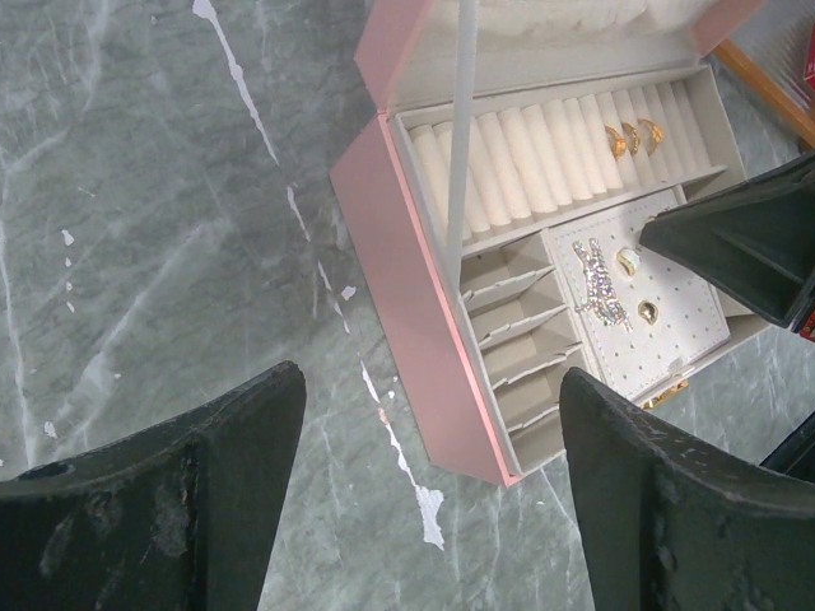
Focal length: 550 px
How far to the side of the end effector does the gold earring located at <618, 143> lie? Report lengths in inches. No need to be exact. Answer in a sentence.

That's 4 in to the right.

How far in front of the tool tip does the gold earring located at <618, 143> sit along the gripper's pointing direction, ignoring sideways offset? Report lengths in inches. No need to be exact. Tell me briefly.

Looks like 7 in.

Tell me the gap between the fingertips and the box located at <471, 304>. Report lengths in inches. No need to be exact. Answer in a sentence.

I'd put it at 4 in.

